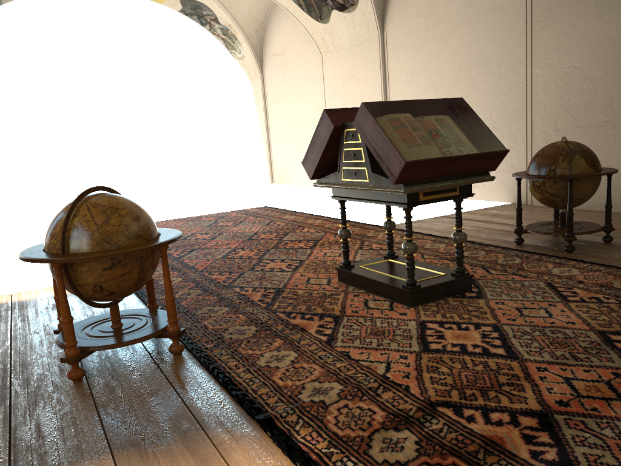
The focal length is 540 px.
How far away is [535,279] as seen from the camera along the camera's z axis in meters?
5.71

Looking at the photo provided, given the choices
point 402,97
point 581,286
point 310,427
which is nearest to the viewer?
point 310,427

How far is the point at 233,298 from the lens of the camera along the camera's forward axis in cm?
595

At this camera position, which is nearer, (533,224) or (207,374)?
(207,374)

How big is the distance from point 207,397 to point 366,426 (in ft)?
3.88

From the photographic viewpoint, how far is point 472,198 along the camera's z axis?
40.7ft

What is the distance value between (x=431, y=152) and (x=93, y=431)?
3.41 m

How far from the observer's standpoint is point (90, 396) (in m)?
3.86

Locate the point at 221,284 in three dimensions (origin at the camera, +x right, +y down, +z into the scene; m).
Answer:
(-1.10, 0.50, 6.59)

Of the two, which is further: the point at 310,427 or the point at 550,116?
the point at 550,116

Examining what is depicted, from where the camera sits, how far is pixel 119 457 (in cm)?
305

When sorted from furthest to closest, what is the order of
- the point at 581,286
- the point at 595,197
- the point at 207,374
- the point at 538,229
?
the point at 595,197 > the point at 538,229 > the point at 581,286 > the point at 207,374

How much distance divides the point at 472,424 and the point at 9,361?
3879 mm

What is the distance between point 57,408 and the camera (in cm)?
373

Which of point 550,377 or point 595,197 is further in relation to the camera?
point 595,197

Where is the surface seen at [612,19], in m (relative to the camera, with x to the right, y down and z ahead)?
(4.98, -3.71, 8.88)

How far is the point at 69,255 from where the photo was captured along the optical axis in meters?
3.98

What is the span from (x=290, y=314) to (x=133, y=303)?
205 centimetres

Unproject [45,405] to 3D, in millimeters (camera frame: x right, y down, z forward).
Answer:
(-1869, 1140, 3788)

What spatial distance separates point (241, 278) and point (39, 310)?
2.35m

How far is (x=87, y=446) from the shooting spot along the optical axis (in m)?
3.20

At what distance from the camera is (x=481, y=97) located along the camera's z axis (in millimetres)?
11687

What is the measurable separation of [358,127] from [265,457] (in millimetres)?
3158
